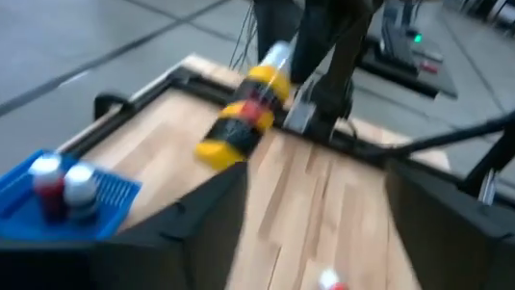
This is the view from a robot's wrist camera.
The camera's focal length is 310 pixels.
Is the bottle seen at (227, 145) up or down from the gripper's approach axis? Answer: It's down.
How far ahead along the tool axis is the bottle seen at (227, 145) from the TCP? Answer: Something like 7.3 cm.
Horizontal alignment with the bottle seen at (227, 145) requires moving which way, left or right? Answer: Left!
